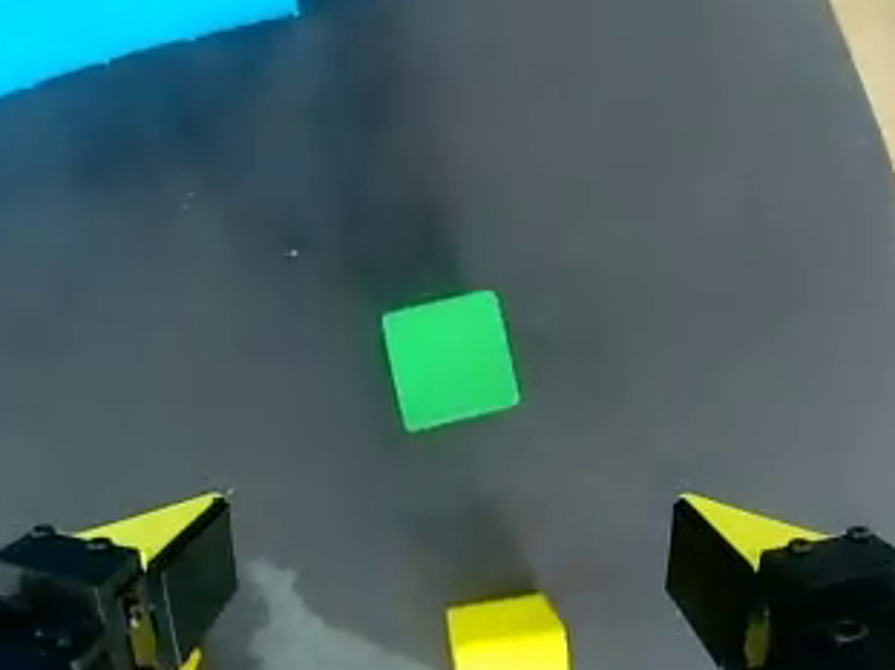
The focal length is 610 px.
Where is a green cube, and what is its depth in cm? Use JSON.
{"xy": [444, 349], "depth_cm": 14.8}
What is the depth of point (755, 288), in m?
0.188
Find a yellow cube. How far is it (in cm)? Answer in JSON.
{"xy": [507, 645], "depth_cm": 13.7}
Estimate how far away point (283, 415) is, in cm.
16.9
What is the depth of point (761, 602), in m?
0.069
